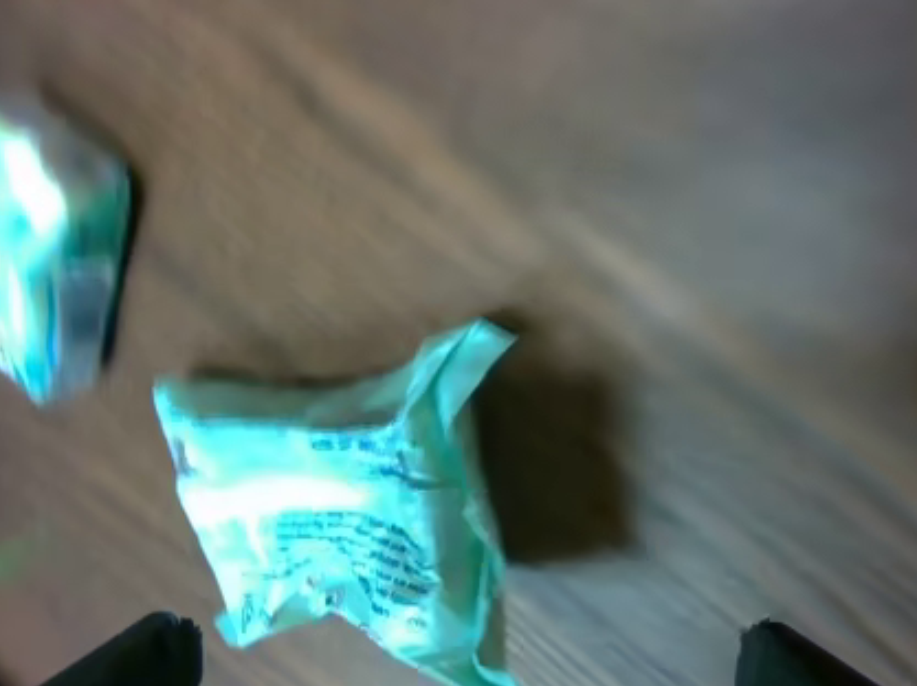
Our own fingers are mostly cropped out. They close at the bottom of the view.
Question: Is the closest approach of the TCP's axis to the pale green printed packet located at <328, 480> within 15 millimetres? Write 1 for yes and 0 for no.
Answer: 0

Question: Quick one: lateral offset from the jaws to the teal pouch located at <31, 185> (mm)? No need to be exact.
Answer: left by 113 millimetres

Question: What's the forward offset of the teal pouch located at <31, 185> from the fingertips along the tool axis (mm)? No need to be exact.
Answer: about 110 millimetres

Question: How far does the hand have to reach forward to get level with the pale green printed packet located at <328, 480> (mm)? No need to be exact.
Answer: about 50 millimetres

Question: Up or down, and how much, to bring the fingers in line with the teal pouch located at <31, 185> in the wrist camera picture (mm)? No need to be exact.
Answer: up by 45 millimetres

